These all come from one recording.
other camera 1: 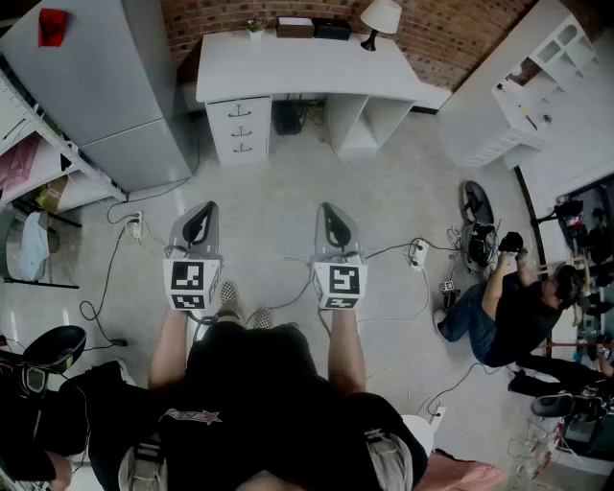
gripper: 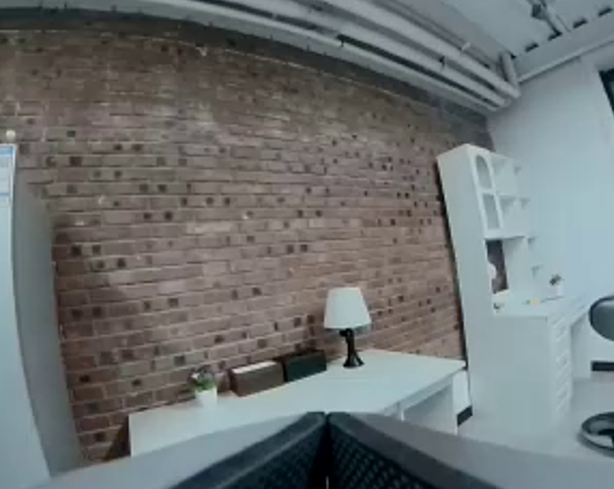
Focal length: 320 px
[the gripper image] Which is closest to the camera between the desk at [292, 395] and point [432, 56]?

the desk at [292, 395]

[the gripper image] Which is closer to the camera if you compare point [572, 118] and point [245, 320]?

point [245, 320]

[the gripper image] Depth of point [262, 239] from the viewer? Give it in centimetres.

approximately 154 centimeters

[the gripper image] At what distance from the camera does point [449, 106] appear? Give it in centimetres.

approximately 268 centimeters

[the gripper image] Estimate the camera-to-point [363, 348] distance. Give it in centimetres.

approximately 174 centimeters

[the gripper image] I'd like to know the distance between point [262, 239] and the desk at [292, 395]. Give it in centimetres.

approximately 72 centimeters

